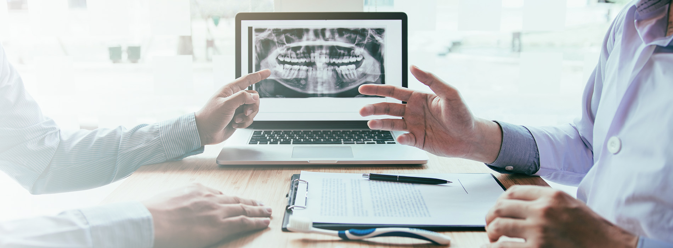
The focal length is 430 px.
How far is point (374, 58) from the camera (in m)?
0.94
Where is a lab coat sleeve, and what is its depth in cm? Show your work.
Location: (575, 135)
Edge pixels: (552, 180), (624, 12)
Span in the image = √((624 - 552)² + (180 - 12)²) = 183 px
Real span ≈ 30.8 cm
Depth = focal length · real span / span in the image = 430 · 30.8 / 183 = 72.4 cm
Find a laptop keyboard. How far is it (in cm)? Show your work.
Location: (322, 137)
Edge pixels: (250, 138), (391, 137)
Span in the image = √((391 - 250)² + (138 - 137)²) = 141 px
Real span ≈ 28.4 cm
Depth = focal length · real span / span in the image = 430 · 28.4 / 141 = 86.6 cm
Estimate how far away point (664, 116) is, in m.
0.52
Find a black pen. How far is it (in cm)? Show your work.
Location: (404, 179)
Edge pixels: (362, 176), (452, 182)
Span in the image = √((452 - 362)² + (182 - 176)²) = 90 px
Real span ≈ 13.8 cm
Depth = focal length · real span / span in the image = 430 · 13.8 / 90 = 65.9 cm
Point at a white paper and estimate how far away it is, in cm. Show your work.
Location: (396, 199)
Edge pixels: (297, 199), (495, 199)
Span in the image = 495 - 297 = 198 px
Real span ≈ 27.3 cm
Depth = focal length · real span / span in the image = 430 · 27.3 / 198 = 59.3 cm
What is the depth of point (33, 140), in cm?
72.2
